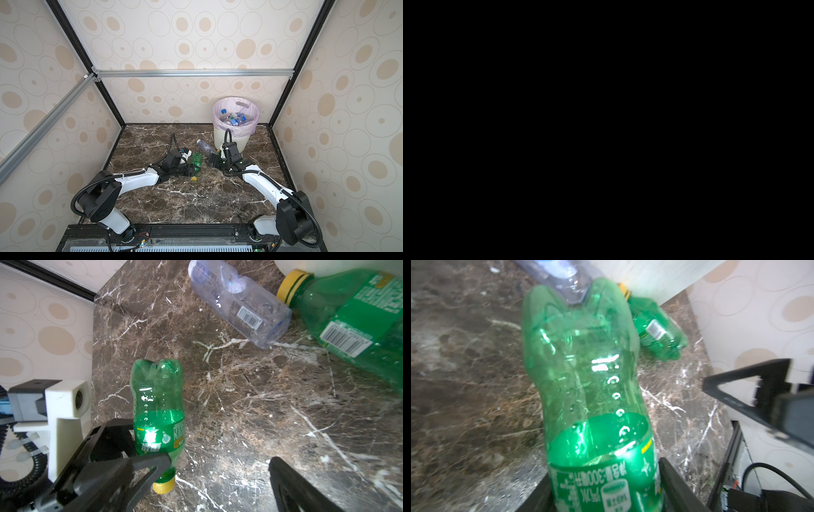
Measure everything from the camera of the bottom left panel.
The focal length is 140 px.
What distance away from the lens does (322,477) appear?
160 mm

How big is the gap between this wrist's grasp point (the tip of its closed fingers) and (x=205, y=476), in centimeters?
18.6

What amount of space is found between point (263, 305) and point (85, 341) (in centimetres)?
75.4

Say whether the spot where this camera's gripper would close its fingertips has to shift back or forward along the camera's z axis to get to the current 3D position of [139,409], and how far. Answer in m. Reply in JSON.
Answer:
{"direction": "forward", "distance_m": 0.062}

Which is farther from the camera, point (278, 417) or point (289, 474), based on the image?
point (278, 417)

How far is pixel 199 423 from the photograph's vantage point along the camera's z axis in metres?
0.261

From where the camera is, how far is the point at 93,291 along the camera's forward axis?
62.6 centimetres

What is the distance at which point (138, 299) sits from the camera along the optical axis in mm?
399

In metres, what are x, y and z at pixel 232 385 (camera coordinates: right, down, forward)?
(0.050, 0.002, 0.226)

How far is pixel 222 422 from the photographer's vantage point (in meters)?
0.234

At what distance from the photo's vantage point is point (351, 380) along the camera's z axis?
14.9 cm

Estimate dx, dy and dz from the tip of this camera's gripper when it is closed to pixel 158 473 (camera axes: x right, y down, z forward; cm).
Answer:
(-4.5, 3.9, 5.8)

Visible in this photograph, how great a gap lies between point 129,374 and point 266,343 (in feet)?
1.245

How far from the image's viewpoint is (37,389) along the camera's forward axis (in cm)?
11.9

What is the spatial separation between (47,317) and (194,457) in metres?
0.731

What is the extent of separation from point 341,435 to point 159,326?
362mm

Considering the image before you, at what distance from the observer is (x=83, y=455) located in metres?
0.151

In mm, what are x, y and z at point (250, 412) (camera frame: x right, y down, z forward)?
(73, 39, 208)

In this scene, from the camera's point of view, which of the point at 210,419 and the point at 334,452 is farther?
the point at 210,419

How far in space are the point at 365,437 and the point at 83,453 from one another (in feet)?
0.970

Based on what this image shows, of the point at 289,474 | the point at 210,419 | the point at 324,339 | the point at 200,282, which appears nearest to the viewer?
the point at 289,474

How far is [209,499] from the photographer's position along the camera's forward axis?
9.61 inches

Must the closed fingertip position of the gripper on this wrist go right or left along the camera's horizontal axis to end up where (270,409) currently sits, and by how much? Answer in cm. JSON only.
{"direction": "right", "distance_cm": 9.6}

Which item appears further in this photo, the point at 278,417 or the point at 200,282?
the point at 200,282

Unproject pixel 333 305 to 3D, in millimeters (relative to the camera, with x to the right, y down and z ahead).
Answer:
(111, -63, 118)

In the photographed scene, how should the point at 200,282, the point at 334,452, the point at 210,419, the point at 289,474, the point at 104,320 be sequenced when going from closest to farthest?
1. the point at 289,474
2. the point at 334,452
3. the point at 200,282
4. the point at 210,419
5. the point at 104,320
